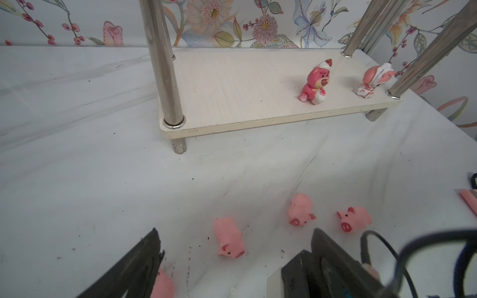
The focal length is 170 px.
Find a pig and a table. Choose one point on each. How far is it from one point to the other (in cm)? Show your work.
Pig: at (230, 240), depth ~ 19.7 cm
Table: at (77, 180), depth ~ 23.7 cm
Offset across the image ~ 22.5 cm
Depth offset = 23.7 - 19.7 = 4.0 cm
Straight-line distance = sqrt(offset across the image**2 + depth offset**2) = sqrt(22.5**2 + 4.0**2) = 22.9 cm
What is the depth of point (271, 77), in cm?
33.9
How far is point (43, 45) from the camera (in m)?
0.426
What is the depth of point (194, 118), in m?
0.247
